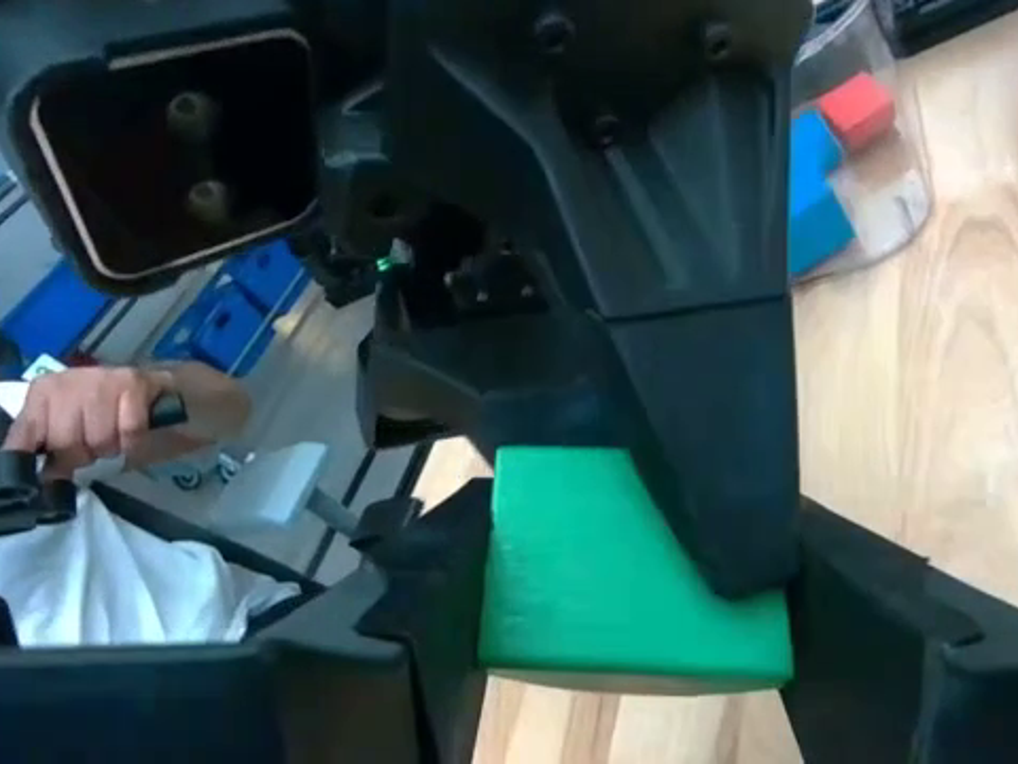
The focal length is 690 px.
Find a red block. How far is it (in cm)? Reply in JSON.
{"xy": [855, 107], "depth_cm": 32.8}
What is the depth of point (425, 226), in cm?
12.9
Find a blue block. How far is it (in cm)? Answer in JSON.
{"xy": [819, 221], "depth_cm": 30.3}
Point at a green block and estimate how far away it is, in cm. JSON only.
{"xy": [607, 618], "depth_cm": 8.5}
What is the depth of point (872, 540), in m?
0.084
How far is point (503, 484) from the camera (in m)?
0.094
